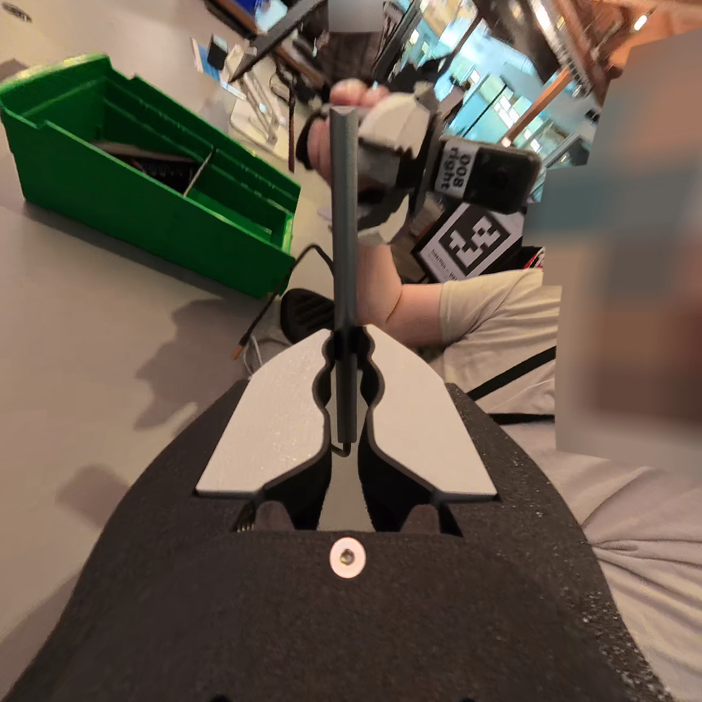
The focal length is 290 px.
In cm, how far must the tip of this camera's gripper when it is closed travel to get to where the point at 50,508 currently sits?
24.9

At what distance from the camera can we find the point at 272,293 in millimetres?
467

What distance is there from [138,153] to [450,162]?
39.0cm

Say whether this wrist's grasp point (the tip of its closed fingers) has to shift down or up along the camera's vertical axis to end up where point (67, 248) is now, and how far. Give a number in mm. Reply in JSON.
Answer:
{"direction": "up", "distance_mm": 100}

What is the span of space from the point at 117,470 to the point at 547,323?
487 millimetres

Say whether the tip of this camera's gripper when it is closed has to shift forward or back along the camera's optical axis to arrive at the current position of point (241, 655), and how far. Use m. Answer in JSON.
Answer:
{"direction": "back", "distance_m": 0.105}

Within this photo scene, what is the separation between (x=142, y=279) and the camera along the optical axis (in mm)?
344

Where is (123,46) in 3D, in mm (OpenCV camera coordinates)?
(-507, -677, 656)

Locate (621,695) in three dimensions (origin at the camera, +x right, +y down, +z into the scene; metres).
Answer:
(0.034, 0.043, 0.037)

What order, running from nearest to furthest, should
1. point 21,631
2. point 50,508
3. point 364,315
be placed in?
1. point 21,631
2. point 50,508
3. point 364,315

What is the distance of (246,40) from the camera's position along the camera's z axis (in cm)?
128.4

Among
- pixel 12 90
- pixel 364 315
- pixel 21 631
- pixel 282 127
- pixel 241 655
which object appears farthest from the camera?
pixel 282 127

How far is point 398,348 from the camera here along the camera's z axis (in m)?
0.11

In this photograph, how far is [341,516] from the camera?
0.34 m

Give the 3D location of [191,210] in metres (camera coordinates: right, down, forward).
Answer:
(-0.174, -0.153, 0.321)

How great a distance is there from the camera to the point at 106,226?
338 millimetres

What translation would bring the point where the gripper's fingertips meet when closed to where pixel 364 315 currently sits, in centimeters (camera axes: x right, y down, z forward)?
(2.3, -5.0, 34.2)

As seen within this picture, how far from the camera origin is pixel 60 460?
0.22m

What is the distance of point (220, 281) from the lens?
1.343ft

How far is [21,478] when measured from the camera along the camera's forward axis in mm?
206

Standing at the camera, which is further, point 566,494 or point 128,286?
point 128,286

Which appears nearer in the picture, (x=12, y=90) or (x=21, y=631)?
(x=21, y=631)

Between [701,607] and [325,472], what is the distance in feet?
1.10

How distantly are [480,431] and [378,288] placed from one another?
0.39 meters

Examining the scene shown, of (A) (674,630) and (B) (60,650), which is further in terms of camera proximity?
(A) (674,630)

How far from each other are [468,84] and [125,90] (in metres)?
4.27

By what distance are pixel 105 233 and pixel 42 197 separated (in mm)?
56
